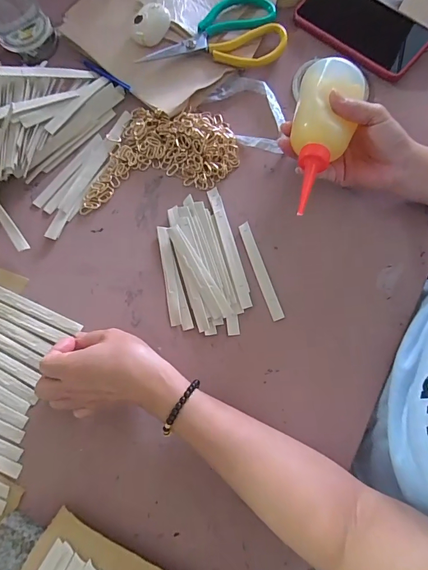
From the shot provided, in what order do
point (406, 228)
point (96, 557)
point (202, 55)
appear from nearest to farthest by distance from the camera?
point (96, 557) < point (406, 228) < point (202, 55)

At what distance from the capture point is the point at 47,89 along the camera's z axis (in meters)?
0.442

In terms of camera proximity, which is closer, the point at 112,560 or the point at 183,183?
the point at 112,560

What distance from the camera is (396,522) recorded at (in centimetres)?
26.3

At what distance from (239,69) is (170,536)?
0.526 meters

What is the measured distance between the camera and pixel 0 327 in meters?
0.413

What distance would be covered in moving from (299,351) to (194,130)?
28.0 cm

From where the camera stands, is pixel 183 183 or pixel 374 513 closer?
pixel 374 513

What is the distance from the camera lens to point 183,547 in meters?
0.360

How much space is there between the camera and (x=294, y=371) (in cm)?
38.5

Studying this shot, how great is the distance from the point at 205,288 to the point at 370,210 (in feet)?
0.690

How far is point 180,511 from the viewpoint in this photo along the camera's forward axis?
0.376 meters

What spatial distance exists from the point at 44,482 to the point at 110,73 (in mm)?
473

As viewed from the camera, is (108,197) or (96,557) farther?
(108,197)

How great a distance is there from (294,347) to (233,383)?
0.247ft

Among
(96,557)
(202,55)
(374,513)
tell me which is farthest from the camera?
(202,55)

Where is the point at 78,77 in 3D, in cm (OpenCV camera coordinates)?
(-17.1, -26.3, 45.1)

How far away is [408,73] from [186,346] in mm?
425

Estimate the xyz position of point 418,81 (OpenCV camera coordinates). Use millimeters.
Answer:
(254, -253, 425)

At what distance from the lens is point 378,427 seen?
1.224 feet

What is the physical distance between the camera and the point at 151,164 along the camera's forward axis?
436 millimetres

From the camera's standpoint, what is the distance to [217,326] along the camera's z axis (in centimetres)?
39.6

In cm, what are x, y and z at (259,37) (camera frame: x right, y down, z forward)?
(5.9, -32.0, 44.7)
